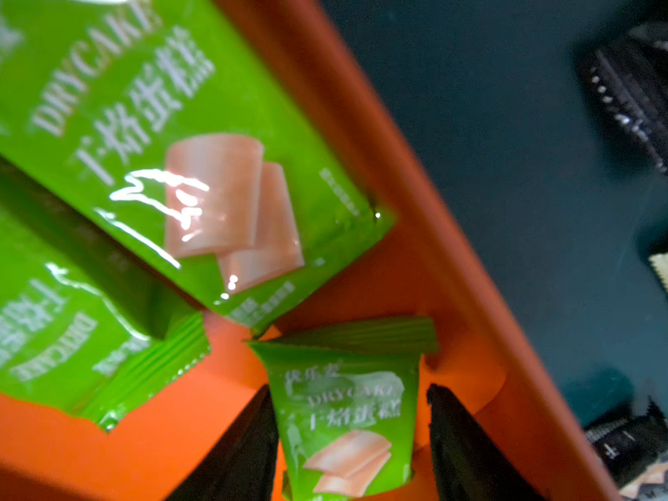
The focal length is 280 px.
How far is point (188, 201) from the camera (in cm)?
5.1
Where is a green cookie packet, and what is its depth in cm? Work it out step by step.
Pixel: (126, 98)
Opposite edges: (95, 223), (236, 30)
Size in the image = sqrt((236 - 95)^2 + (223 - 30)^2) = 239 px
True size: about 4.2 cm
Distance = focal length * true size / size in the image = 280 * 4.2 / 239 = 4.9 cm
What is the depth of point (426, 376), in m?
0.10
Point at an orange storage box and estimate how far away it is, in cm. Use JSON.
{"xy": [31, 453], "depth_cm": 9.8}
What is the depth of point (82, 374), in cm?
6.5
